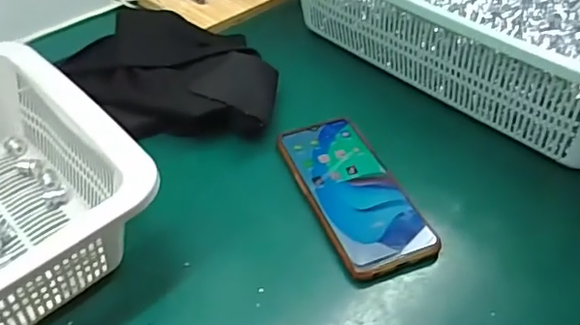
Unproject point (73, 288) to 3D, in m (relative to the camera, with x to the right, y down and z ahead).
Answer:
(-0.142, 0.082, 0.365)

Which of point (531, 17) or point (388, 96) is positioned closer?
point (531, 17)

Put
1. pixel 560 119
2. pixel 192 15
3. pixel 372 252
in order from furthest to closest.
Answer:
pixel 192 15 → pixel 560 119 → pixel 372 252

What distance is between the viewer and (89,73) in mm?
534

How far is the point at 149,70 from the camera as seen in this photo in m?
0.528

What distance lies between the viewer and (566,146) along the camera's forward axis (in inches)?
18.24

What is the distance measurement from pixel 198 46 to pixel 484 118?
305mm

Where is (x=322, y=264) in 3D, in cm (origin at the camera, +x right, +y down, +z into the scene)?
(2.5, 7.5, 40.8)

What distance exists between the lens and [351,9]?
562mm

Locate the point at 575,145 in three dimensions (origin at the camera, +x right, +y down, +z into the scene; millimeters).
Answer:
(247, -15, 458)

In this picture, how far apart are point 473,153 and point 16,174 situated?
0.419m

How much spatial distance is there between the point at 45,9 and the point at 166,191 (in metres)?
0.457

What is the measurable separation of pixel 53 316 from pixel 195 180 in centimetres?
14.7

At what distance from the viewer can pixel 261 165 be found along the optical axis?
0.480 metres

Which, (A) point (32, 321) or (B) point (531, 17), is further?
(B) point (531, 17)

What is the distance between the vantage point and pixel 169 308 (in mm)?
383

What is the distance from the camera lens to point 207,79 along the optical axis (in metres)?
0.511

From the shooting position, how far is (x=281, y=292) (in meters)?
0.392

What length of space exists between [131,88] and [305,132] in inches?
6.76

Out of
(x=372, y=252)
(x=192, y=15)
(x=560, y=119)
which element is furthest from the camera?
(x=192, y=15)

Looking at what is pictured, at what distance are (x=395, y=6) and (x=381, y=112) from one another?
0.124 m

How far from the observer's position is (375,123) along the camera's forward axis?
584mm

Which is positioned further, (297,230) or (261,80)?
(261,80)
